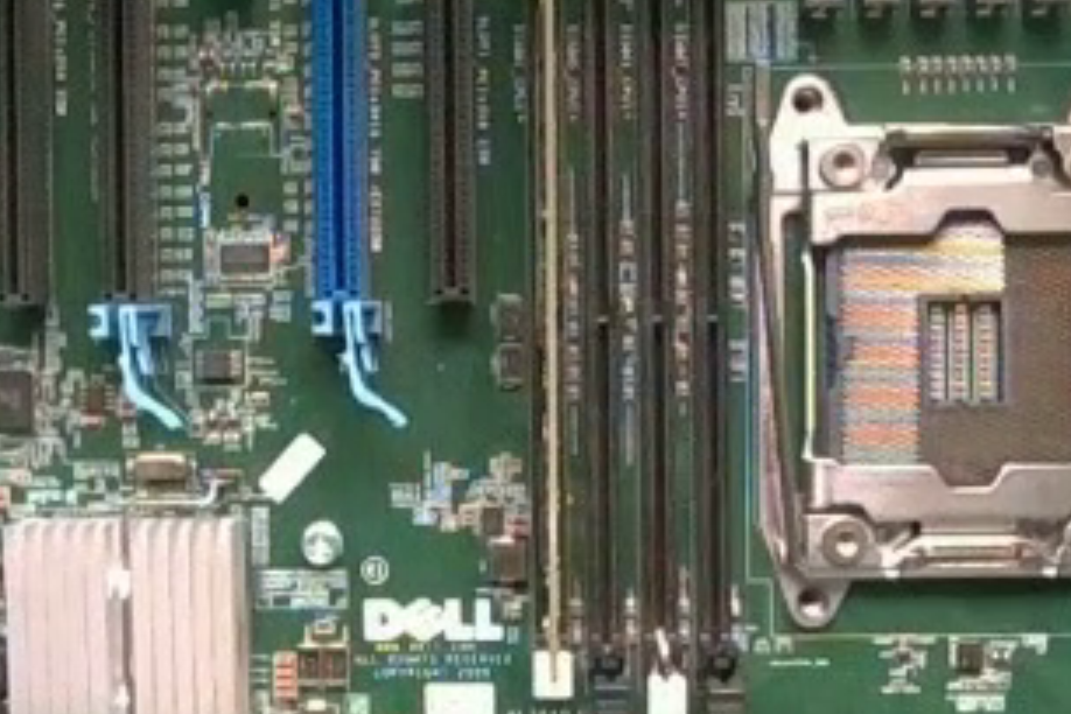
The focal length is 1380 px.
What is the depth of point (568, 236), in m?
0.261
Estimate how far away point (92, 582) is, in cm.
25.6
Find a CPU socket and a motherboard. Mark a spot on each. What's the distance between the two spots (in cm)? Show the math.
CPU socket: at (957, 295), depth ~ 25.7 cm
Motherboard: at (617, 274), depth ~ 25.9 cm
Gap in the image plane ~ 6.3 cm
Depth gap = 25.9 - 25.7 = 0.2 cm
Total distance = sqrt(gap in the image plane**2 + depth gap**2) = sqrt(6.3**2 + 0.2**2) = 6.3 cm
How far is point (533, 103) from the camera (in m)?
0.261
